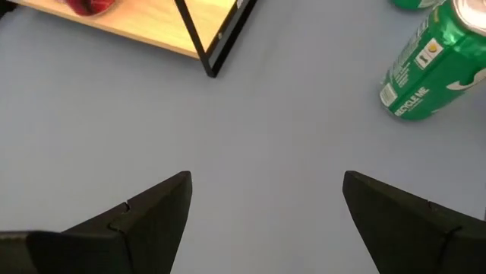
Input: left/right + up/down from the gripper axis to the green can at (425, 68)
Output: Right by 0.136 m and up by 0.042 m
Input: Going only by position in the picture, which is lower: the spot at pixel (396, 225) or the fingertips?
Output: The spot at pixel (396, 225)
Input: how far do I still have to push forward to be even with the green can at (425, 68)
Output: 0.109 m
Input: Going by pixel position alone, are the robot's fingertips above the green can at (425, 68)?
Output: No
